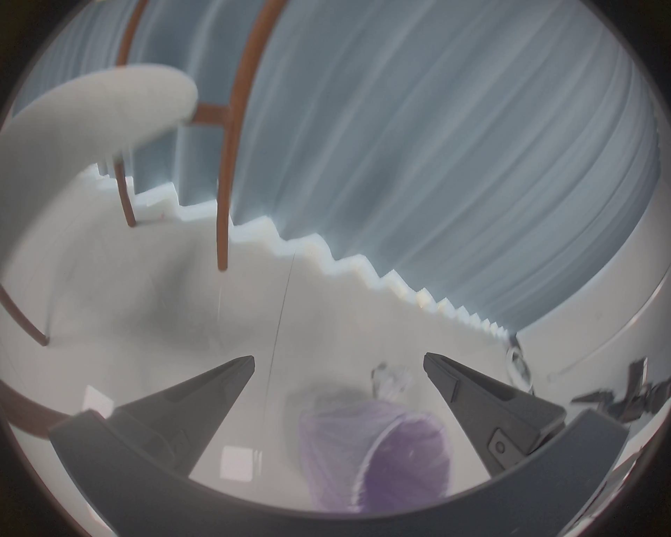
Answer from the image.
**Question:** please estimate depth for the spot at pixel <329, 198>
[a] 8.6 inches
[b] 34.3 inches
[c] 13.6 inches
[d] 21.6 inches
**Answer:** d

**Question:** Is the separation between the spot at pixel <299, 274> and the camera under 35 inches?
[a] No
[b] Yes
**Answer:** b

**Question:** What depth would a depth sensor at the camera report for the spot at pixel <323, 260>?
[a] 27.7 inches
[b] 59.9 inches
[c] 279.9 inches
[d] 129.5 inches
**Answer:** a

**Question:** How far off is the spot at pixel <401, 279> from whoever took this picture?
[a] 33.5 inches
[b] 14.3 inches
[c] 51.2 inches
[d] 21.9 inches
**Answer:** a

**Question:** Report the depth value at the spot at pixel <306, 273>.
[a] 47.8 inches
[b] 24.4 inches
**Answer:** b

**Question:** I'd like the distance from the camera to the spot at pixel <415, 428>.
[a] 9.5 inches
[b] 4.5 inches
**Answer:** a

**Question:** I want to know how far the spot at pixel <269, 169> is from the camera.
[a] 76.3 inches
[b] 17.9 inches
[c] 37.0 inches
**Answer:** b

